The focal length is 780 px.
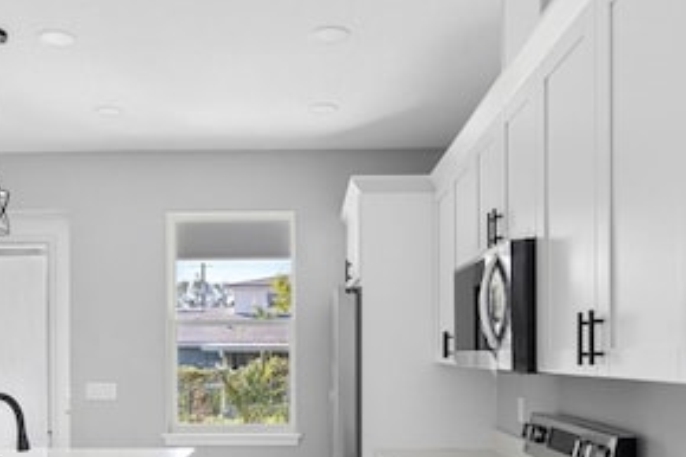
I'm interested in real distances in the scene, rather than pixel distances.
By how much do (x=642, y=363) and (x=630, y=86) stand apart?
1.81ft

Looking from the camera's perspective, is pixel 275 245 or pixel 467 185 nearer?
pixel 467 185

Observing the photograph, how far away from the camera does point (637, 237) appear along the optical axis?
1.59 m

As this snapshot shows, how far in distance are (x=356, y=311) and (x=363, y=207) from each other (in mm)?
532

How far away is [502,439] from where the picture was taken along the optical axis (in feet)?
12.0

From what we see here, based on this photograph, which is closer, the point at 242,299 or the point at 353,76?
the point at 353,76

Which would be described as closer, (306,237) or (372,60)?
(372,60)

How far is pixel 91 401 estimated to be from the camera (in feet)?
16.3

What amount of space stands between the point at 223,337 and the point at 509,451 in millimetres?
2250

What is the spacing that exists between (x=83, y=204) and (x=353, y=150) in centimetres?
183

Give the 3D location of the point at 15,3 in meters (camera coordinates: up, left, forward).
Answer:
(0.85, 1.26, 3.02)

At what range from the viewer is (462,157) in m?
3.31

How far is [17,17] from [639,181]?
2.55 meters

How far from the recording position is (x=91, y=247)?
16.7 feet

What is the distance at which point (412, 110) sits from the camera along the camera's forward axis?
14.7ft

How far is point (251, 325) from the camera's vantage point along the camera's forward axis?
5.13m

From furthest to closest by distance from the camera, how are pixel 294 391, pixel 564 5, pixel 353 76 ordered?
pixel 294 391, pixel 353 76, pixel 564 5

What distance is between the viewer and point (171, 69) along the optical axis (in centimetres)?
374

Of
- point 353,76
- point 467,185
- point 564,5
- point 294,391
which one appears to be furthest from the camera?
point 294,391

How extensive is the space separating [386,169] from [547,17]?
10.3 ft

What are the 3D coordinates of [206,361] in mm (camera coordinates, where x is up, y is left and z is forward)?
(-896, 921, 5104)

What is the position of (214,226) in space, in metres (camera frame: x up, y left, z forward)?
(0.00, 0.88, 5.23)

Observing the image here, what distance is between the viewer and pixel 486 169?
2.92 meters
